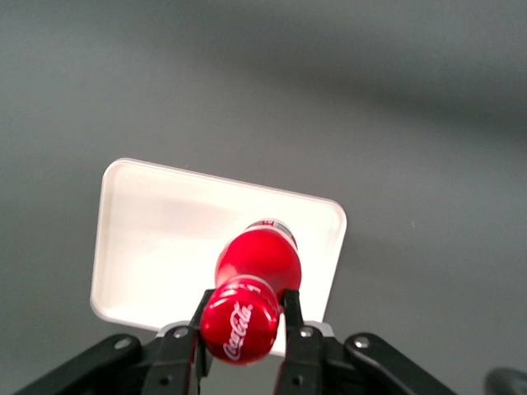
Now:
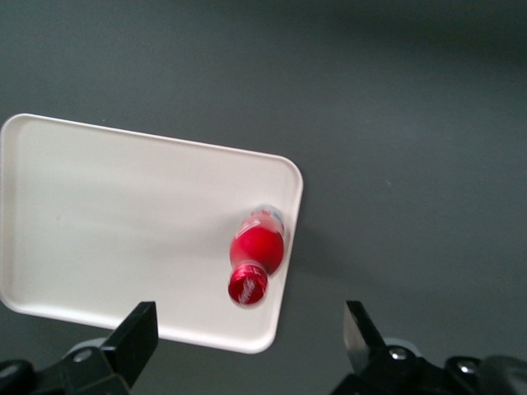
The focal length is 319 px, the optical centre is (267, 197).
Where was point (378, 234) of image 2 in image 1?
[401, 263]
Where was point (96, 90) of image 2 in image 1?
[183, 143]
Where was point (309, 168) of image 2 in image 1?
[350, 210]
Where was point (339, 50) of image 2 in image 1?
[379, 120]
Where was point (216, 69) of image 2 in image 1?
[281, 130]
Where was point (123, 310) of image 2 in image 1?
[192, 317]
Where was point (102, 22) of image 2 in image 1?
[191, 90]
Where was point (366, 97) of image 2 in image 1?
[398, 157]
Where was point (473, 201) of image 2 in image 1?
[477, 239]
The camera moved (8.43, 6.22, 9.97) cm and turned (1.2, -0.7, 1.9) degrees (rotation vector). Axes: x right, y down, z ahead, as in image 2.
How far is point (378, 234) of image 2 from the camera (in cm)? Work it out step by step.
In image 1: (401, 263)
Lens distortion: small
Without the rotation = (401, 263) rotated by (-1.2, 0.7, -1.9) degrees = (408, 266)
Shift in y = 266 − 234 = 32 px
Pixels from centre = 266 − 197 = 69 px
Depth = (focal length × move down − pixels from centre × move ahead) / shift = (319 × 6.22 − 69 × 9.97) / 32 = (1984.18 − 687.93) / 32 = 1296.25 / 32 = 40.5 cm
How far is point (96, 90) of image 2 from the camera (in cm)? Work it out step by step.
In image 1: (183, 143)
Lens distortion: small
Without the rotation = (183, 143) rotated by (-1.2, 0.7, -1.9) degrees = (186, 153)
Shift in x = 186 − 96 = 90 px
Pixels from centre = 186 − 267 = -81 px
Depth = (focal length × move right − pixels from centre × move ahead) / shift = (319 × 8.43 − (-81) × 9.97) / 90 = (2689.17 − (-807.57)) / 90 = 3496.74 / 90 = 38.9 cm
